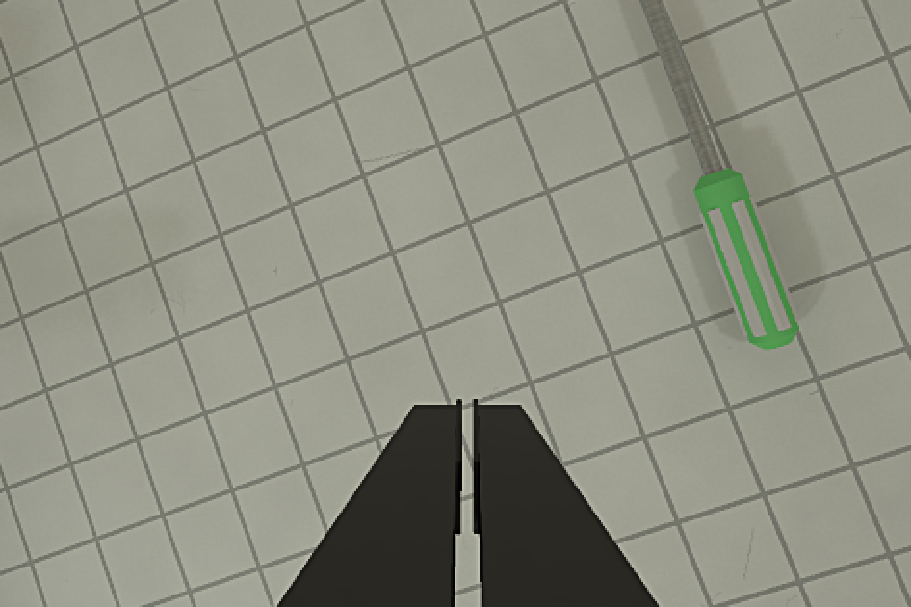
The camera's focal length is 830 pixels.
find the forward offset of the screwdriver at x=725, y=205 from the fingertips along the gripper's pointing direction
135 millimetres.

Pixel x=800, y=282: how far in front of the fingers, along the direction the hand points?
140 millimetres.

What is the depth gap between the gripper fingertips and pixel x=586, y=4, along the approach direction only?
172 millimetres.

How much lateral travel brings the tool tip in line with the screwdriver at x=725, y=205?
74 millimetres right.

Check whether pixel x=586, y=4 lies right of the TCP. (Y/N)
Y.

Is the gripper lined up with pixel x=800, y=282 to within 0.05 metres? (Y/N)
N.

